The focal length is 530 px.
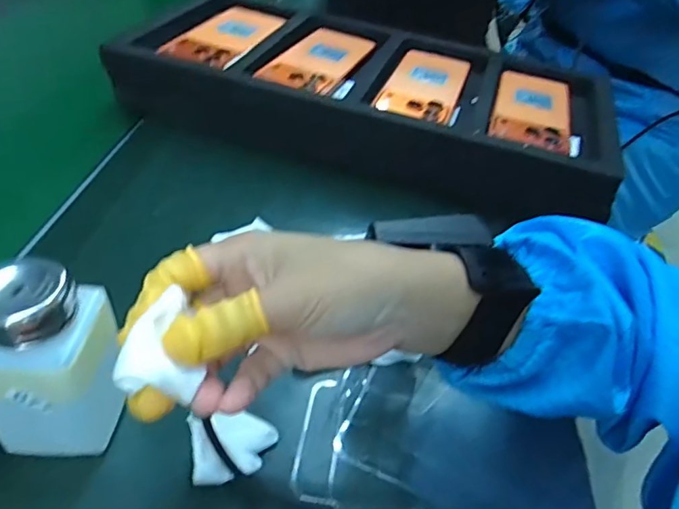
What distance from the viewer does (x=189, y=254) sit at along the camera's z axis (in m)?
0.22

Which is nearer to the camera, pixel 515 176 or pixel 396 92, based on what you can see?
pixel 515 176

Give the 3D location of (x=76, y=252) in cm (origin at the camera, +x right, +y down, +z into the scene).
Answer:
(-19.0, -0.1, 39.7)

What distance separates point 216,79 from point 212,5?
19.7cm

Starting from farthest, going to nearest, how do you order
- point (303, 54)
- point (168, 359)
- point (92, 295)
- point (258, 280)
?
point (303, 54) → point (92, 295) → point (258, 280) → point (168, 359)

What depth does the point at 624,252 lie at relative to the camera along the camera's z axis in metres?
0.24

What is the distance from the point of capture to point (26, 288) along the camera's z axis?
24.0cm

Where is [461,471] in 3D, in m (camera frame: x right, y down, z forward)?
(0.069, 0.123, 0.301)

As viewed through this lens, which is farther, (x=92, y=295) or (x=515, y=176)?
(x=515, y=176)

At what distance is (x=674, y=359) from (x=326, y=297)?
0.16 meters

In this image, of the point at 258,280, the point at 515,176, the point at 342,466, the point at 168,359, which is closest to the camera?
the point at 168,359

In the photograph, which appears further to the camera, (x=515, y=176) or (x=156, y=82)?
(x=156, y=82)

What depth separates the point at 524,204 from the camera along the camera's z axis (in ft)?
1.45

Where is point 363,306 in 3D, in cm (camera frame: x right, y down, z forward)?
(0.9, 2.0, 20.7)

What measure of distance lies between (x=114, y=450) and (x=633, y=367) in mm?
268

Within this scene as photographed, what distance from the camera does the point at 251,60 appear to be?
1.710 ft

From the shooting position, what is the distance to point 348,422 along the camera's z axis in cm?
31.6

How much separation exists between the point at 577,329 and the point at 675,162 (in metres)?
0.70

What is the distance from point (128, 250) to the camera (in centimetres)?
40.6

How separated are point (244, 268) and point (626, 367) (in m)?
0.18

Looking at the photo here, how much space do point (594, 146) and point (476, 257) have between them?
32.0 centimetres

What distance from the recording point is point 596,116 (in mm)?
525

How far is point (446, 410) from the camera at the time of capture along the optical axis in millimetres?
324
